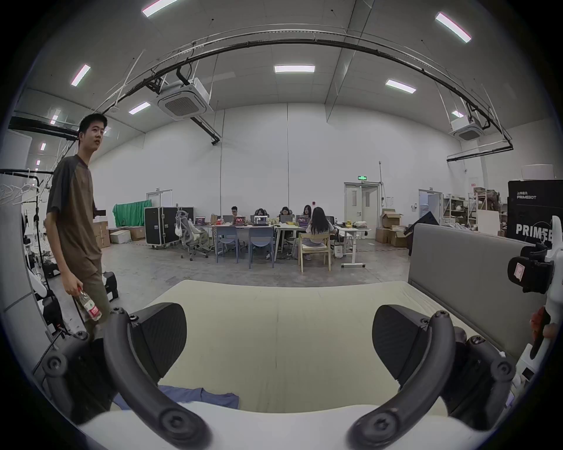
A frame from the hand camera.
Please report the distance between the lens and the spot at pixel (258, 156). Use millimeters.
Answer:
Somewhere near 5922 millimeters.
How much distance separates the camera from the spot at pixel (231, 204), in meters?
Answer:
6.117 meters, roughly.
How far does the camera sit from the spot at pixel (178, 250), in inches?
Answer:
The camera is 169.8 inches from the spot at pixel (178, 250).
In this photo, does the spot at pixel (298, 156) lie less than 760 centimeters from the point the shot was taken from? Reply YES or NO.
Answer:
YES
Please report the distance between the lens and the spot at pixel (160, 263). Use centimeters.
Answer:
The depth is 311.2 centimeters.
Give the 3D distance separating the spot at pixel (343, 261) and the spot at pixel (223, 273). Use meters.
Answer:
I'd say 2.521 meters.
